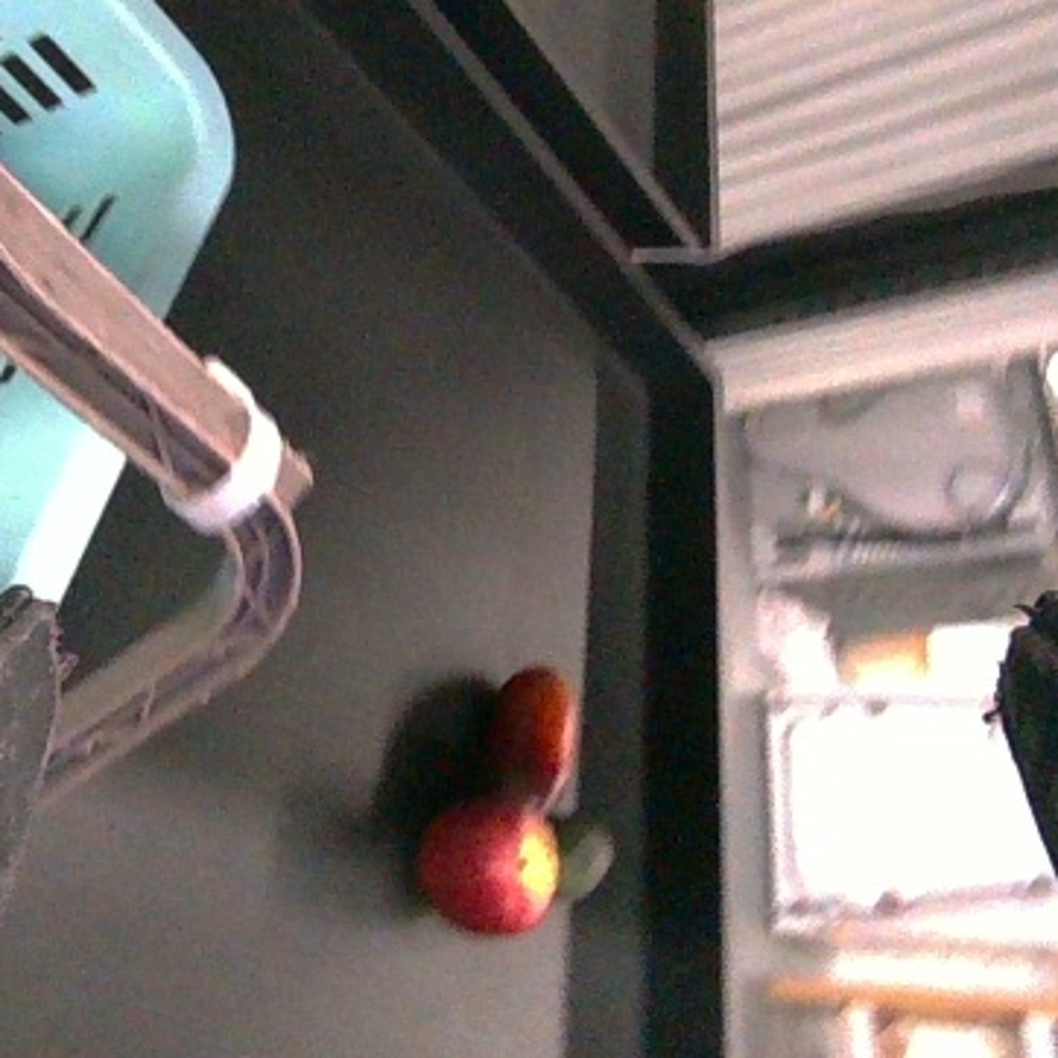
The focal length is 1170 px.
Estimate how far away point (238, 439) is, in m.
0.199
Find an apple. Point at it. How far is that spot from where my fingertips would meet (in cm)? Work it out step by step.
Where the fingertips would meet: pixel (519, 624), depth ~ 10.2 cm
Apple: pixel (486, 854), depth ~ 65.2 cm
Forward = object depth - fingertip depth = 65.2 - 10.2 = 55.0 cm
Right of the fingertips ~ 3.0 cm
Down from the fingertips ~ 24.6 cm
Total distance = sqrt(forward**2 + right**2 + down**2) = sqrt(55.0**2 + 3.0**2 + 24.6**2) = 60.3 cm
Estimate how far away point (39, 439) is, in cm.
30.4
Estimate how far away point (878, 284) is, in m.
1.076
